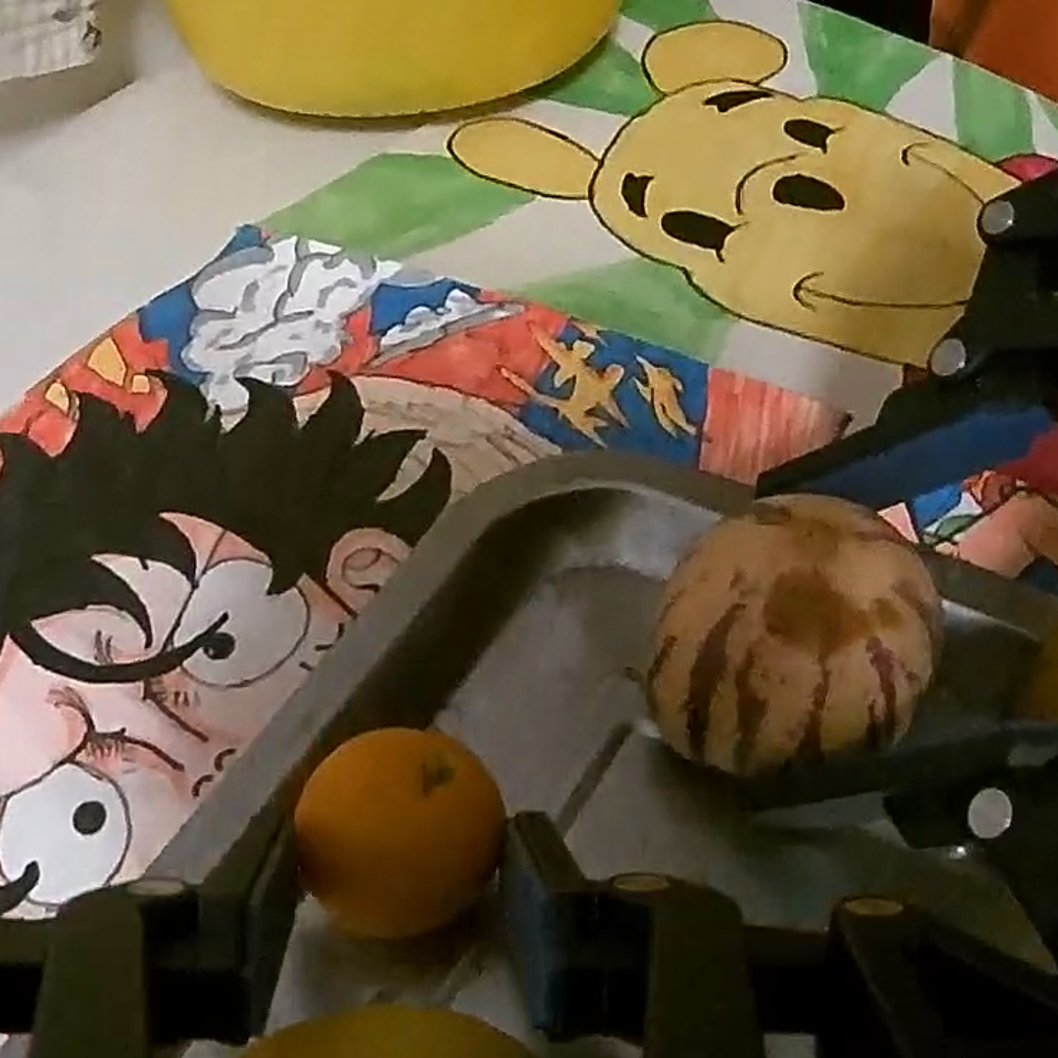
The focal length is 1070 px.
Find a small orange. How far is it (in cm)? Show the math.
Position in the image: (398, 821)
Edge pixels: (399, 728), (399, 939)
Size in pixels = 939 - 728 = 211 px
True size: about 3.4 cm
Distance = focal length * true size / size in pixels = 1070 * 3.4 / 211 = 17.2 cm
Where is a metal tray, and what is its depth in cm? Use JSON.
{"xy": [511, 633], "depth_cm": 21.2}
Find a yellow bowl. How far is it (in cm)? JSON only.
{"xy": [414, 5], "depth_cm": 29.8}
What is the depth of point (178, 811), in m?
0.197
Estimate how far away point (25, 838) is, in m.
0.196
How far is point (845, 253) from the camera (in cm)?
29.0
